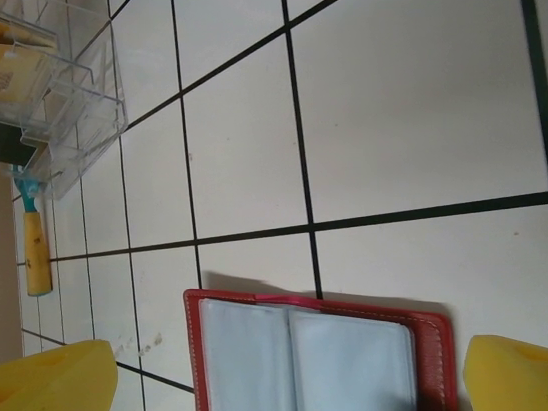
Q1. Find the depth of point column 369, row 293. Tell me briefly.
A1. 16.6cm.

Q2. Checking: how far is the wooden-handled brush @ column 35, row 255 from my camera right now? Answer in a sentence.
A2. Its depth is about 47.5cm.

Q3. what is distance of point column 304, row 341 to the camera
Tell me briefly.
A3. About 17.8cm.

Q4. Hey, which is nearer the camera, point column 70, row 302 or point column 486, row 377? Tell me briefly.
A4. Should be point column 486, row 377.

Q5. How far is point column 333, row 68 from me, looking through this camera? Answer in a sentence.
A5. The depth is 17.7cm.

Q6. Report the point-to-point distance between point column 323, row 185 and the wooden-handled brush @ column 35, row 255. Tell me briefly.
A6. About 43.2cm, straight-line.

Q7. From this vantage point, how far off is point column 286, row 238? Tell me briefly.
A7. About 20.0cm from the camera.

